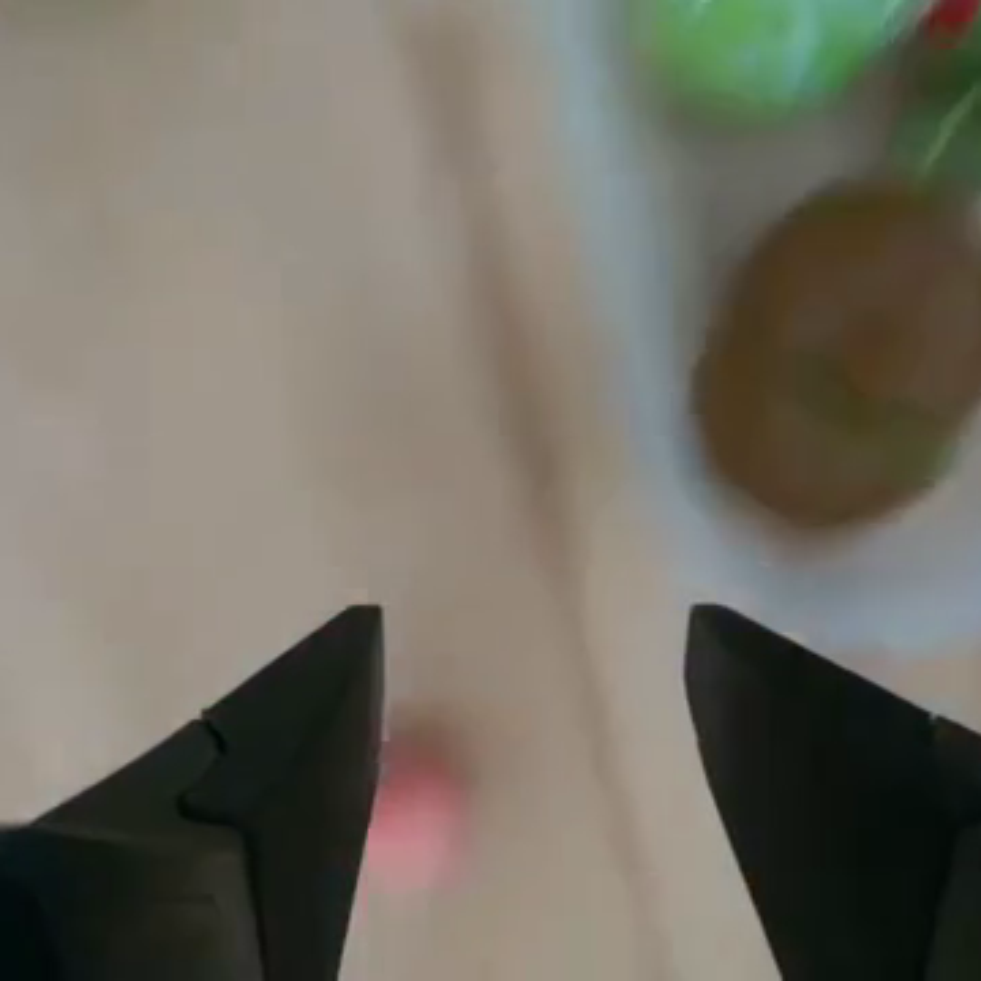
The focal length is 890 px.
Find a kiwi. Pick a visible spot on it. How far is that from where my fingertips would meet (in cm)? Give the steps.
Where the fingertips would meet: pixel (544, 653), depth ≈ 11.0 cm
Kiwi: pixel (851, 382), depth ≈ 15.0 cm
Forward = object depth - fingertip depth = 15.0 - 11.0 = 4.0 cm
Right of the fingertips ≈ 5.6 cm
Down from the fingertips ≈ -3.9 cm
Distance = √(forward² + right² + down²) = √(4.0² + 5.6² + (-3.9)²) = 7.9 cm
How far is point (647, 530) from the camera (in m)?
0.204
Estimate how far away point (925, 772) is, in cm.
6.4
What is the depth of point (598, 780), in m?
0.218
